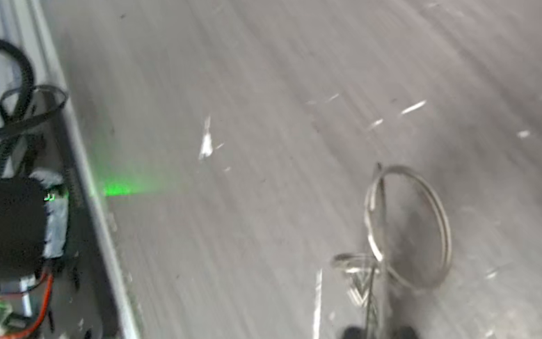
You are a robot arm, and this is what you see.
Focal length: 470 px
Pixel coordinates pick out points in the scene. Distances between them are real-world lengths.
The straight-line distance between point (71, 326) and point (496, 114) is 28.5 cm.
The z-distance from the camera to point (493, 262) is 14.5 cm.
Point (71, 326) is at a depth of 33.5 cm.
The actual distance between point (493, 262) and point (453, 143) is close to 3.8 cm.
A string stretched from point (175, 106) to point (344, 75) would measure 12.5 cm.
